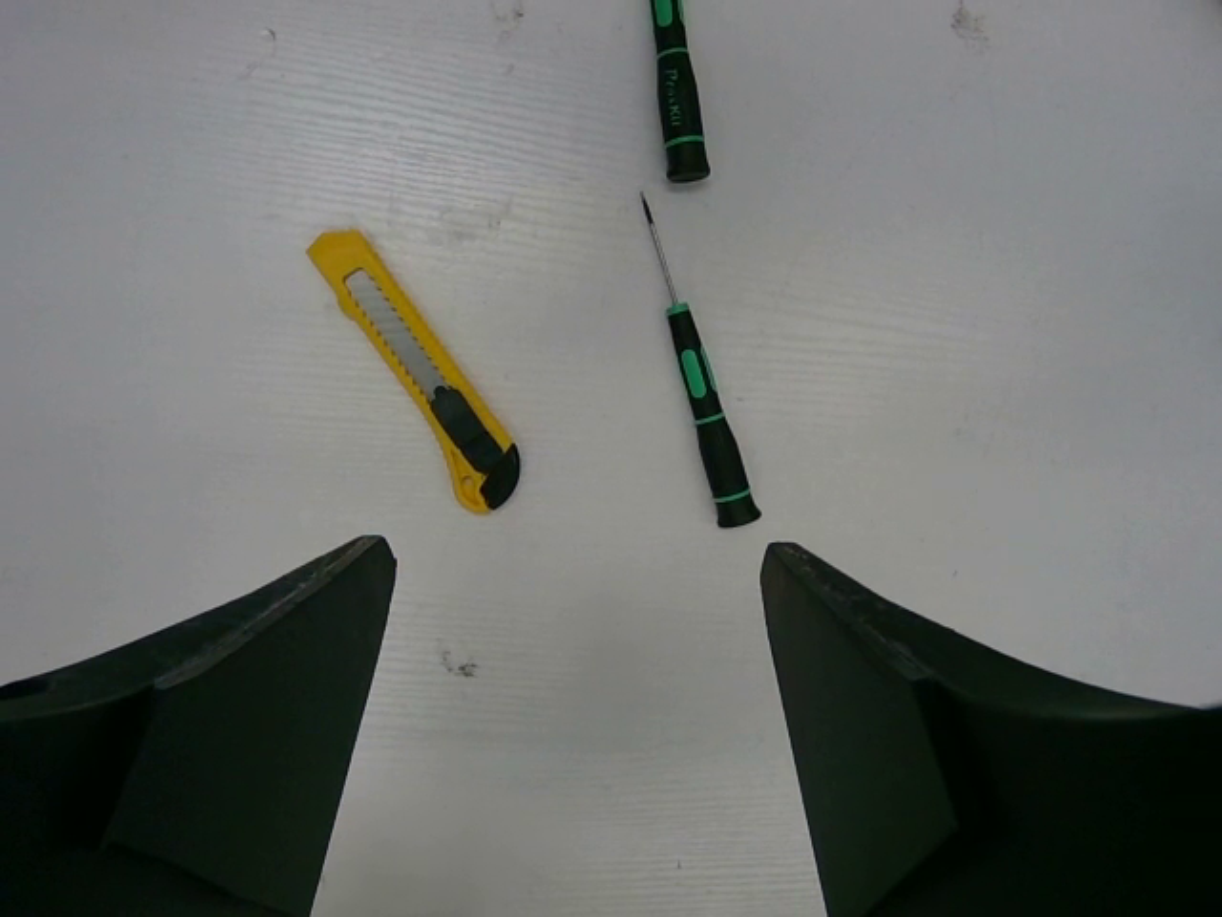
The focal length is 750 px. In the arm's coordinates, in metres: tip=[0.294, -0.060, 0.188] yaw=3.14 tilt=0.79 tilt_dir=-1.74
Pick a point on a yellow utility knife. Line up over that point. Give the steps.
Yellow utility knife: at (478, 447)
Where the gripper would land: (524, 469)
Gap right in the image ≈ -0.019 m
Gap up in the image ≈ 0.010 m
Image right, in the arm's axes = (cos(yaw), sin(yaw)) = (cos(3.14), sin(3.14)) = (-1.000, 0.002)
Image up, in the arm's axes = (-sin(yaw), cos(yaw)) = (-0.002, -1.000)
Move = gap right × image right + gap up × image up = -0.019 × (-1.000, 0.002) + 0.010 × (-0.002, -1.000) = (0.019, -0.010) m
New position = tip + move = (0.294, -0.060) + (0.019, -0.010) = (0.313, -0.070) m
Distance to move = √(0.019² + (-0.010)²) = 0.021 m
Lined up before the move (within 0.02 m)? 0.021 ≥ 0.02, so no
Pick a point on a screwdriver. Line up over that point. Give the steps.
Screwdriver: at (718, 449)
Where the gripper would land: (524, 469)
Gap right in the image ≈ 0.081 m
Gap up in the image ≈ 0.009 m
Image right, in the arm's axes = (cos(yaw), sin(yaw)) = (cos(3.14), sin(3.14)) = (-1.000, 0.002)
Image up, in the arm's axes = (-sin(yaw), cos(yaw)) = (-0.002, -1.000)
Move = gap right × image right + gap up × image up = 0.081 × (-1.000, 0.002) + 0.009 × (-0.002, -1.000) = (-0.081, -0.009) m
New position = tip + move = (0.294, -0.060) + (-0.081, -0.009) = (0.213, -0.069) m
Distance to move = √((-0.081)² + (-0.009)²) = 0.081 m
Lined up before the move (within 0.02 m)? 0.081 ≥ 0.02, so no
